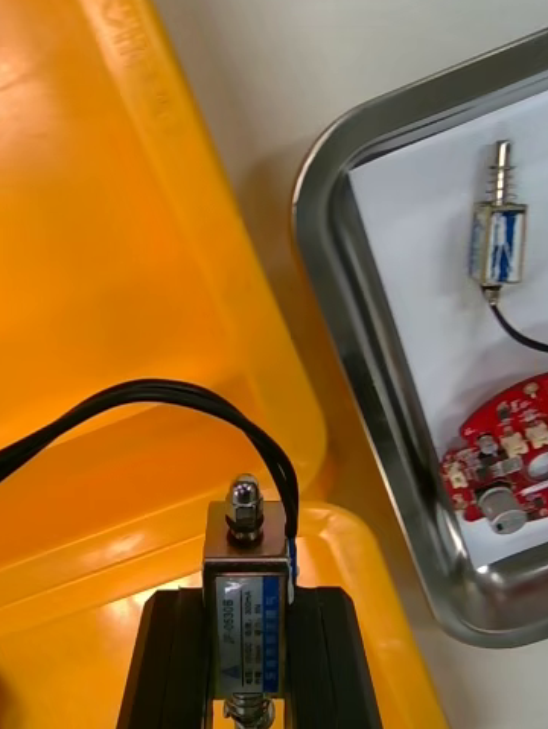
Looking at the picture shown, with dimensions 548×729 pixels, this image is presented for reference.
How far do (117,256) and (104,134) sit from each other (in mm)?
45

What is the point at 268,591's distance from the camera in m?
0.10

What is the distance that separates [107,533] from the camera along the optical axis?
0.20 m

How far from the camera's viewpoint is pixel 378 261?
0.24 metres

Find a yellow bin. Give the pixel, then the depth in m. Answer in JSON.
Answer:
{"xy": [70, 235], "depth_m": 0.221}

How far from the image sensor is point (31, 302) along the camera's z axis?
0.23 metres

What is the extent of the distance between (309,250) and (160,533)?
109mm

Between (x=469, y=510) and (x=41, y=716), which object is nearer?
(x=469, y=510)

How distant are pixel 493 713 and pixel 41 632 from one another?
259 mm

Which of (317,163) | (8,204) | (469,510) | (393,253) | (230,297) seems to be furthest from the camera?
(469,510)

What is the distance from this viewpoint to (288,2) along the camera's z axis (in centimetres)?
19.6

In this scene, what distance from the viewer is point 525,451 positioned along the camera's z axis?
265mm

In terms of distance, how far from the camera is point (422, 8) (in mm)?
200

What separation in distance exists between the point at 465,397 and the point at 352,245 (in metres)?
0.09

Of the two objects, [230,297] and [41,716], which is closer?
[230,297]

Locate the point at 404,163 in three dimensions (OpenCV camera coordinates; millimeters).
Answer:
(49, -75, 221)

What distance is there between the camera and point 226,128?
0.21 m

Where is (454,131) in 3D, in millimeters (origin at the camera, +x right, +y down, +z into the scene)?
(67, -86, 218)
